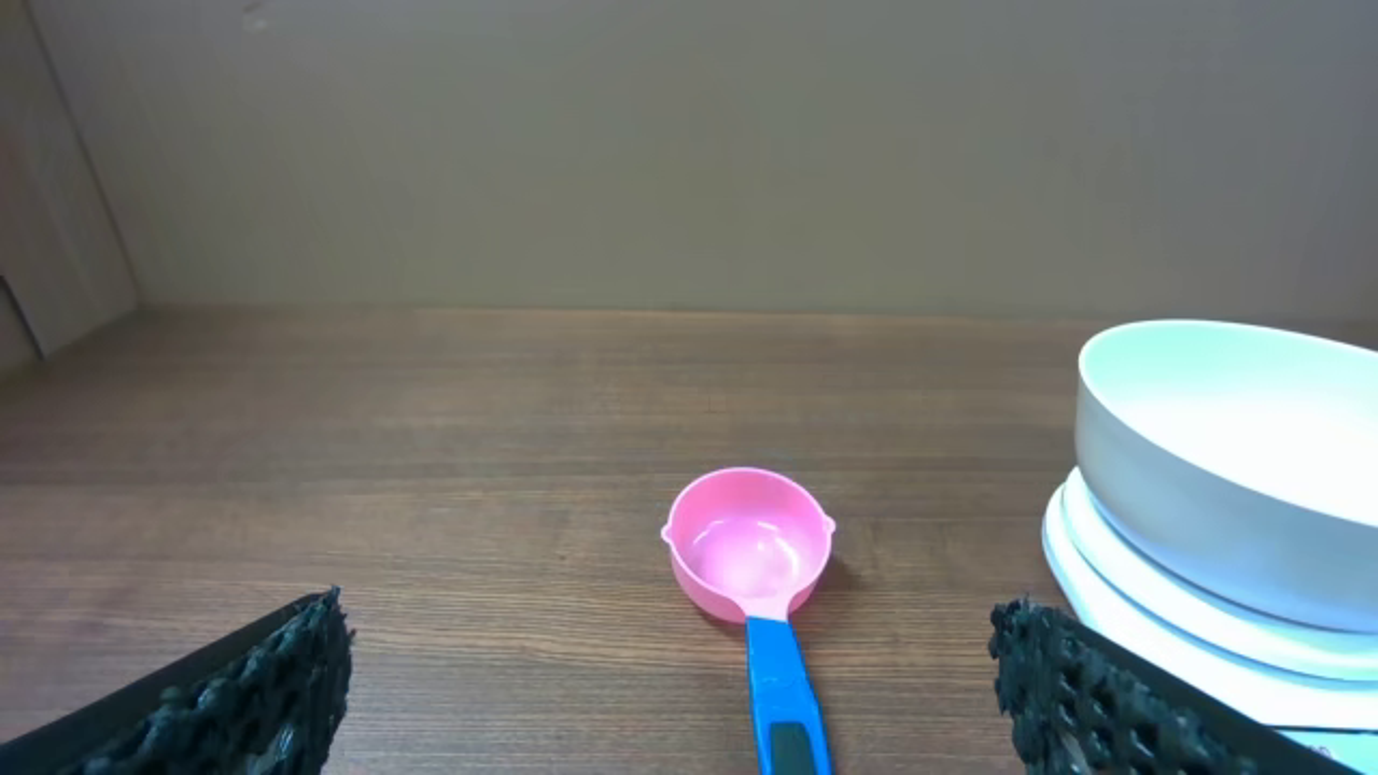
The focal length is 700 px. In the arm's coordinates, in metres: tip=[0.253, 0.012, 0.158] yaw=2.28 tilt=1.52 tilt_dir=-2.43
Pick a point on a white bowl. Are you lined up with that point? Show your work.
White bowl: pixel (1228, 407)
Where the gripper would land if lowered straight down: below the image
Offset right in the image ~ 0.267 m
Offset up in the image ~ 0.228 m
Image right, in the arm's axes = (cos(yaw), sin(yaw)) = (cos(2.28), sin(2.28)) = (-0.651, 0.759)
Image up, in the arm's axes = (-sin(yaw), cos(yaw)) = (-0.759, -0.651)
Move = offset right * image right + offset up * image up = 0.267 * (-0.651, 0.759) + 0.228 * (-0.759, -0.651) = (-0.347, 0.054) m
New position = tip + move = (0.253, 0.012) + (-0.347, 0.054) = (-0.094, 0.066) m
Length of the move = sqrt((-0.347)**2 + 0.054**2) = 0.351 m
Lined up (within 0.02 m)? 0.351 >= 0.02, so no
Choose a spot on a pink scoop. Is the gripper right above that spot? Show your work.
Pink scoop: pixel (748, 528)
Where the gripper would land if lowered straight down: below the image
Offset right in the image ~ 0.028 m
Offset up in the image ~ 0.208 m
Image right, in the arm's axes = (cos(yaw), sin(yaw)) = (cos(2.28), sin(2.28)) = (-0.651, 0.759)
Image up, in the arm's axes = (-sin(yaw), cos(yaw)) = (-0.759, -0.651)
Move = offset right * image right + offset up * image up = 0.028 * (-0.651, 0.759) + 0.208 * (-0.759, -0.651) = (-0.176, -0.114) m
New position = tip + move = (0.253, 0.012) + (-0.176, -0.114) = (0.077, -0.102) m
Length of the move = sqrt((-0.176)**2 + (-0.114)**2) = 0.210 m
Lined up (within 0.02 m)? 0.210 >= 0.02, so no
